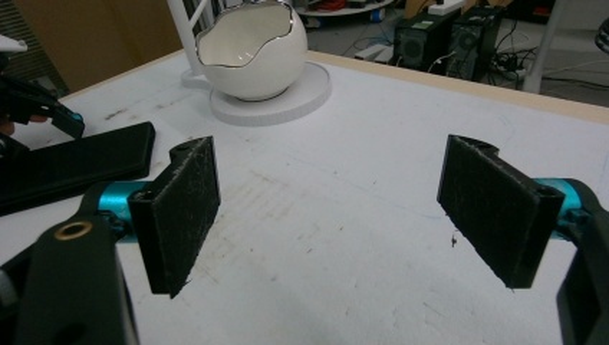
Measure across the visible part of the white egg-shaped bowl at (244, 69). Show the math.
Physical size ≈ 12.6 cm
Opposite edges: (202, 68), (304, 34)
Apparent size = √((304 - 202)² + (68 - 34)²) = 108 px
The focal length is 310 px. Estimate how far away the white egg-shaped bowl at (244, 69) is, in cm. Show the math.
Distance from the camera = focal length × physical size / apparent size = 310 × 12.6 / 108 = 36.2 cm
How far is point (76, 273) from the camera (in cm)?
5.5
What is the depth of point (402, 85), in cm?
40.9
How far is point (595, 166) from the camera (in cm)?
25.8
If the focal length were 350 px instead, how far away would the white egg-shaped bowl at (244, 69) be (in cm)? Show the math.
Distance from the camera = focal length × physical size / apparent size = 350 × 12.6 / 108 = 40.8 cm
